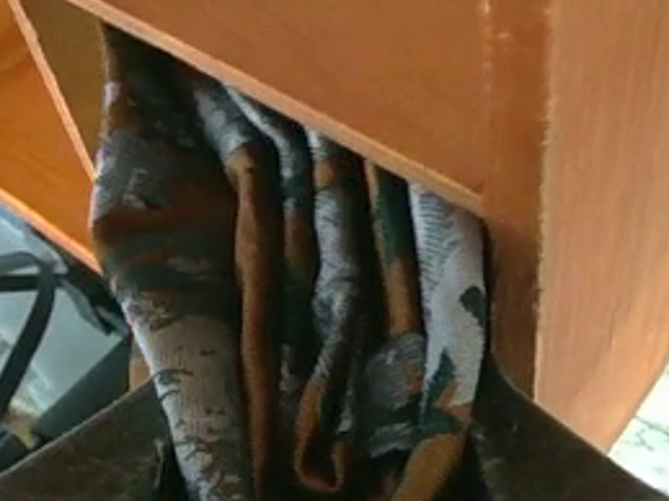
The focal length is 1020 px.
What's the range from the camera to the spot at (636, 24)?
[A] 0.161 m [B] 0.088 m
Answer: B
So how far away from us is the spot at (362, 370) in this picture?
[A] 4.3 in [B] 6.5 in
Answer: A
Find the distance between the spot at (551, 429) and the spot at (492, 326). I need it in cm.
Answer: 1.7 cm
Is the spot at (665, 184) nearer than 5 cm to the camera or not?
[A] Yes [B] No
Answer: B
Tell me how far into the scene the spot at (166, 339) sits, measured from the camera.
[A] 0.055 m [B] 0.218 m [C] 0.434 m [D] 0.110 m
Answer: D
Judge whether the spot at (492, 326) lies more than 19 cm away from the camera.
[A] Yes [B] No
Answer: B
